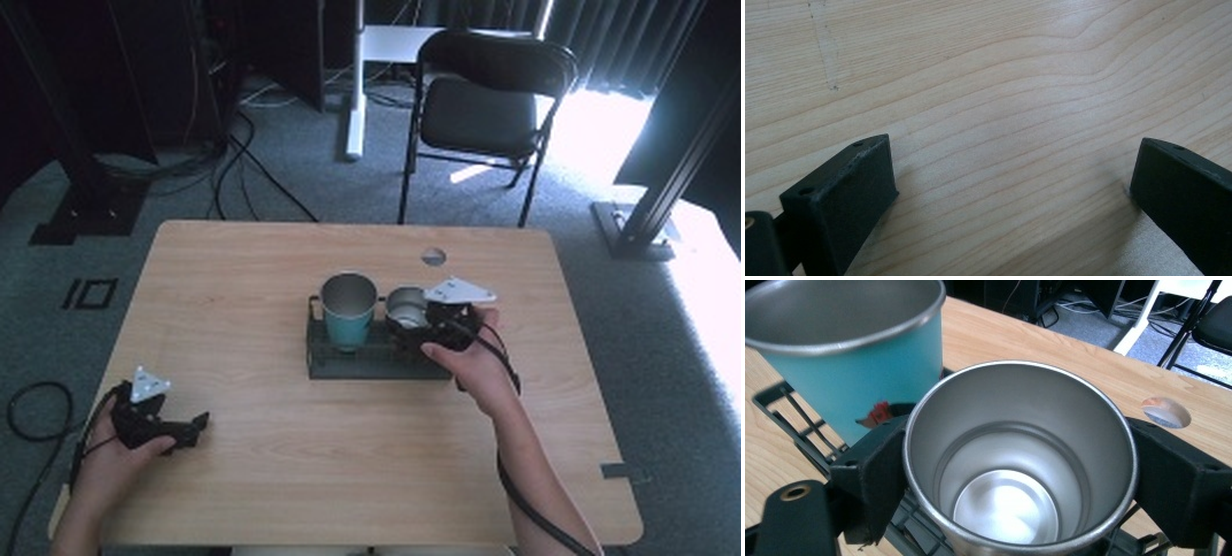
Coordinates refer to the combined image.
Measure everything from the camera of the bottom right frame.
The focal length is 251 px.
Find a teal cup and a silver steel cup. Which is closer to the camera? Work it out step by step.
Teal cup: at (853, 366), depth ≈ 9.0 cm
Silver steel cup: at (1021, 470), depth ≈ 13.3 cm
Comparison: 9.0 < 13.3
Closer to the camera: teal cup
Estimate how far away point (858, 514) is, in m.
0.062
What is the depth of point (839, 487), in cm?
6.0
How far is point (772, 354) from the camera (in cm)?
8.2
